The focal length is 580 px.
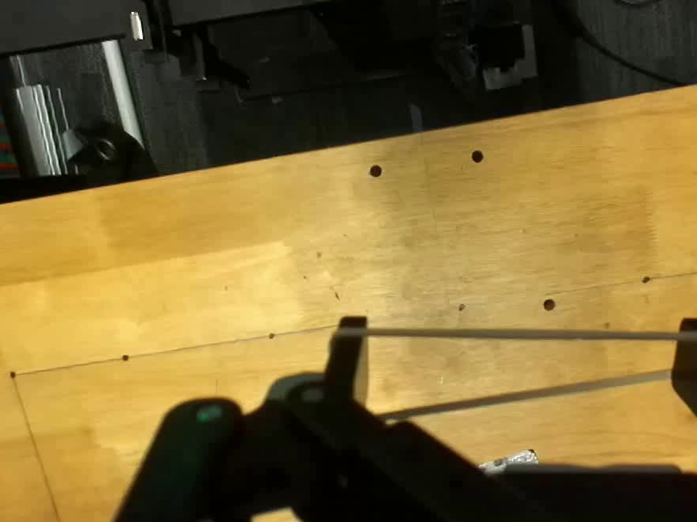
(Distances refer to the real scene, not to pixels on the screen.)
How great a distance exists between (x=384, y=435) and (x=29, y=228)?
49.5 centimetres

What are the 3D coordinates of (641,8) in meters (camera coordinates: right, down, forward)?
(0.581, -0.504, 1.096)

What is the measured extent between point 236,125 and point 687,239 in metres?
1.04

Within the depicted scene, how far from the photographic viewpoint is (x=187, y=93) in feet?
4.24

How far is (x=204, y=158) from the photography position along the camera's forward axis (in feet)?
4.31

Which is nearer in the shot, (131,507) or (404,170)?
(131,507)

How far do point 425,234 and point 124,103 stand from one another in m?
1.07

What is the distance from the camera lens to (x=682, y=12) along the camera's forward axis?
3.562 feet

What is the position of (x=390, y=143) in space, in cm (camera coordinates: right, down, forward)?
(3.3, -9.0, 44.6)

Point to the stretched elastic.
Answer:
[506, 334]

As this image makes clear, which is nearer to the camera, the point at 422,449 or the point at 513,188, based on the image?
the point at 422,449

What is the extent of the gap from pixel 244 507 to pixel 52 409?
0.49m

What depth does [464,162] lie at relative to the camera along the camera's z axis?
1.435 ft

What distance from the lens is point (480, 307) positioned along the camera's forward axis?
0.46m

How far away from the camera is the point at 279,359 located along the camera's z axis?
0.50 m

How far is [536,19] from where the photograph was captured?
1.13 meters

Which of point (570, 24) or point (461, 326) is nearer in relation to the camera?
point (461, 326)

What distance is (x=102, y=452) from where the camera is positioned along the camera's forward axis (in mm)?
540
